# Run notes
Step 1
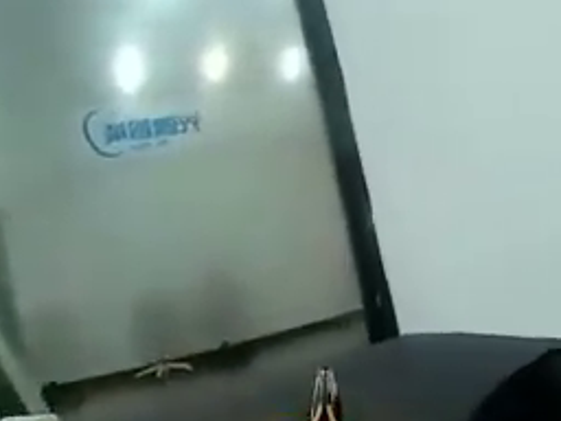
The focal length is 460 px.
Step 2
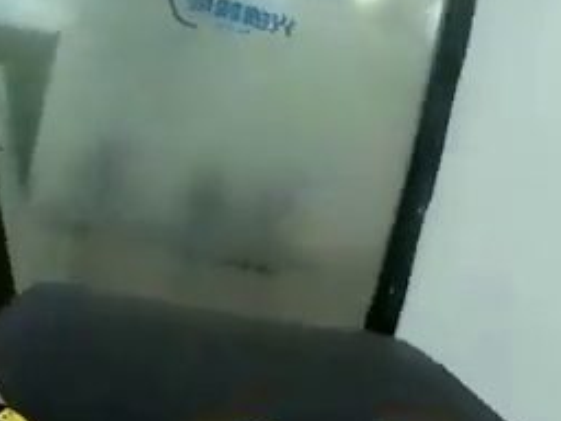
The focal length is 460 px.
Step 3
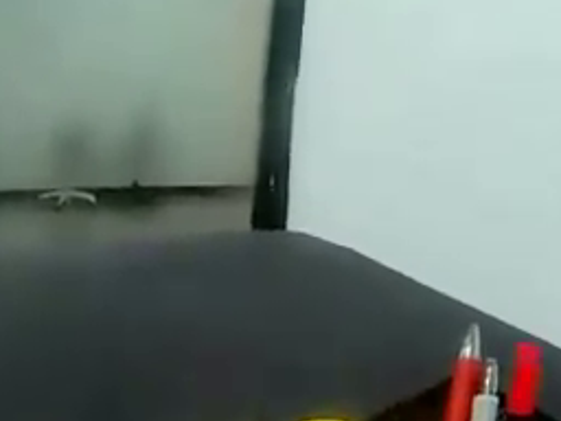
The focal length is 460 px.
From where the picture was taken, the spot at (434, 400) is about 6.4 inches away.
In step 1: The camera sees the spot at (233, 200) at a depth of 37.7 inches.
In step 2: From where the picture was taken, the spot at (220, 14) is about 31.4 inches away.
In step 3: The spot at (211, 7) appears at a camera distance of 29.8 inches.
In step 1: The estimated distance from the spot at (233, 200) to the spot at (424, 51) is 18.9 inches.
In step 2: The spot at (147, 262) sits 33.5 inches from the camera.
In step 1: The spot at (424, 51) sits 31.2 inches from the camera.
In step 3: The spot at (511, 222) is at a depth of 18.1 inches.
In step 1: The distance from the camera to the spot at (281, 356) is 37.2 inches.
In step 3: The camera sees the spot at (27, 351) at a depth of 13.3 inches.
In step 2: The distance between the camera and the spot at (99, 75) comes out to 30.6 inches.
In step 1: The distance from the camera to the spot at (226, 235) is 37.0 inches.
